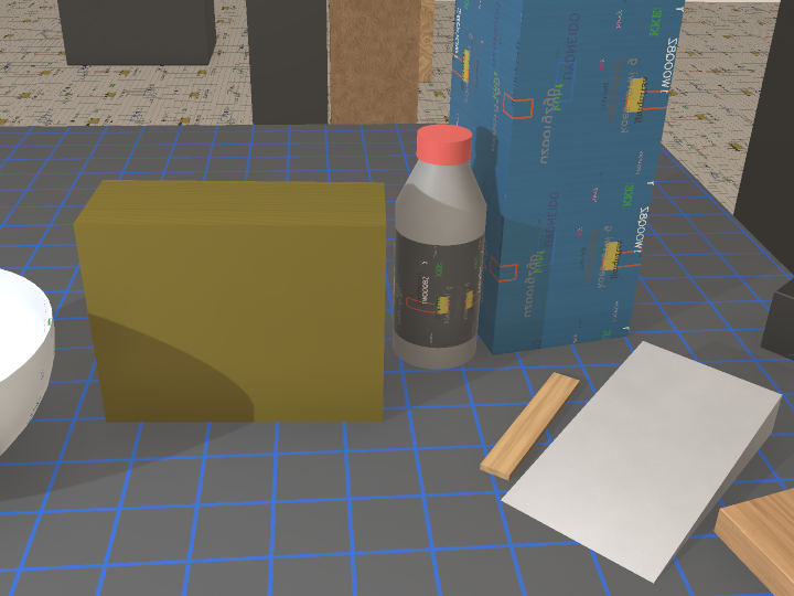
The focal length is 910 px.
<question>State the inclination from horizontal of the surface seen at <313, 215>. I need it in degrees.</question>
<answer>0°</answer>
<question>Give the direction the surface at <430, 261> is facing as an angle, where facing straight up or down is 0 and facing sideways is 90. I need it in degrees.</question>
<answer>90°</answer>
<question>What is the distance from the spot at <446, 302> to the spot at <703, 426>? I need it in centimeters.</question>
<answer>15 cm</answer>
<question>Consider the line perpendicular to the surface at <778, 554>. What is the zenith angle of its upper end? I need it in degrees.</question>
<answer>0°</answer>
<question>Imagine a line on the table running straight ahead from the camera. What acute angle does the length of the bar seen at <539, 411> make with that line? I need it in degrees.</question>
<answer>30°</answer>
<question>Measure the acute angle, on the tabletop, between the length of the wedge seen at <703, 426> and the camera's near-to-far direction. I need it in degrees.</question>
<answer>39°</answer>
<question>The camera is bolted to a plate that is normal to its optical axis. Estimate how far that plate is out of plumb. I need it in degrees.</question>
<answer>29°</answer>
